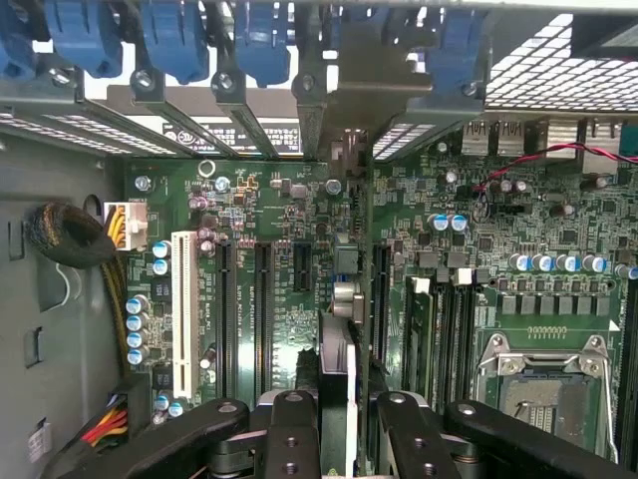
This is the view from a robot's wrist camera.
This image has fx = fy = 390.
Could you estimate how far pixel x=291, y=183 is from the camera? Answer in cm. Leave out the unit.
20.8
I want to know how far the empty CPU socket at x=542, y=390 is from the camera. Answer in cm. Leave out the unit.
21.7
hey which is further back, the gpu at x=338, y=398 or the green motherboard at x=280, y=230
green motherboard
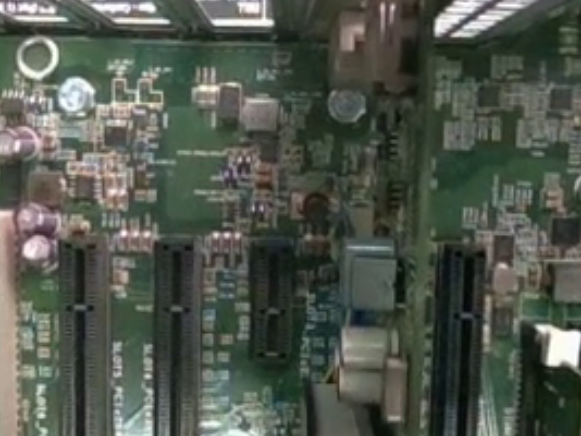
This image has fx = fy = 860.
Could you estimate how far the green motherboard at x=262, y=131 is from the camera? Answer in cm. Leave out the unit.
18.7
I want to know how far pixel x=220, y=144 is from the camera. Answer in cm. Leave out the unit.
18.7
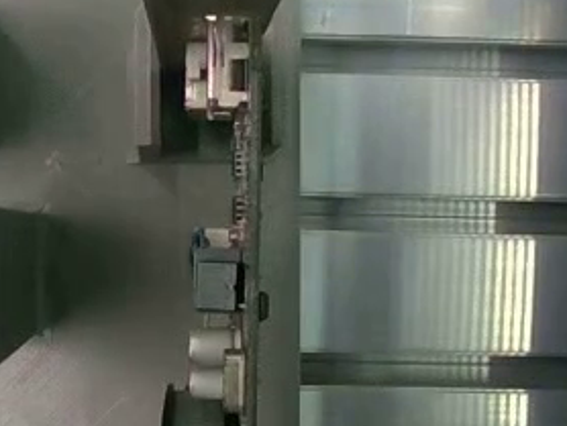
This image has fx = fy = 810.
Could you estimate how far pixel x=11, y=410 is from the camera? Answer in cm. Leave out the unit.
19.0
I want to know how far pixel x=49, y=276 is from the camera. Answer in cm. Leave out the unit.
19.2
